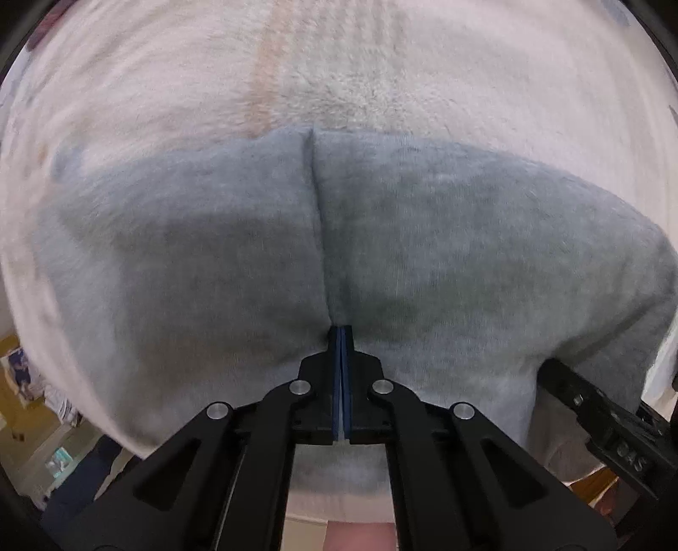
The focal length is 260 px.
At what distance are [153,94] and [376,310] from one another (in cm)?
15.5

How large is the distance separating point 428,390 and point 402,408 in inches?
1.90

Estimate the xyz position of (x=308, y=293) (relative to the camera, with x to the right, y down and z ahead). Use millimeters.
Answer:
(-12, 8, 100)

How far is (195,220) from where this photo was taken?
0.310 ft

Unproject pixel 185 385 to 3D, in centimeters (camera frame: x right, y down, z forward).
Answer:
(-7.5, 5.5, 10.3)

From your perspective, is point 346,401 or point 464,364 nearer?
point 346,401

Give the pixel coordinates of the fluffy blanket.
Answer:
(339, 64)

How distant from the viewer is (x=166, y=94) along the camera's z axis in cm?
8.4

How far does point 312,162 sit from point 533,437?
0.676 ft

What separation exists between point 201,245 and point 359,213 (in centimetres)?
6.5

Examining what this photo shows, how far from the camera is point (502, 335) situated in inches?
4.06

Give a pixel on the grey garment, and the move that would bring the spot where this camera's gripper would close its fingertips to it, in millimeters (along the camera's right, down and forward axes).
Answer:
(445, 254), offset (43, -42, -32)

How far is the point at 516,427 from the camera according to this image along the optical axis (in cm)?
11.0

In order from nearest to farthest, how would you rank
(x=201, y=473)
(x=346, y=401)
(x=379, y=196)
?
(x=201, y=473) < (x=346, y=401) < (x=379, y=196)

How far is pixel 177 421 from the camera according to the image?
10.6 cm

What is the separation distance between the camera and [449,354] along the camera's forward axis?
0.344 ft

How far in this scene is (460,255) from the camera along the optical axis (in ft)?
0.321

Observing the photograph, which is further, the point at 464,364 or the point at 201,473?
the point at 464,364

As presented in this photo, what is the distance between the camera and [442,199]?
0.095 meters
